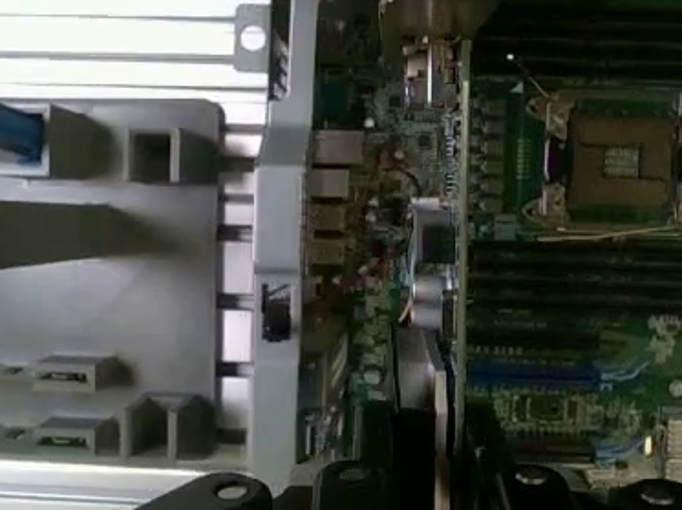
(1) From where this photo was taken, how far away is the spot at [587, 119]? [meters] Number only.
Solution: 0.374
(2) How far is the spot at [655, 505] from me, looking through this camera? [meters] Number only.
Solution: 0.103
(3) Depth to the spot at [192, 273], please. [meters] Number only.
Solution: 0.418
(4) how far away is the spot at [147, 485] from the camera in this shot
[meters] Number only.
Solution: 0.429
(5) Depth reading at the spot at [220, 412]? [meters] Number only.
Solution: 0.424
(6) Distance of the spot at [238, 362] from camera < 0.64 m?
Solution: yep
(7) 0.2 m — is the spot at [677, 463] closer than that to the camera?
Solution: nope
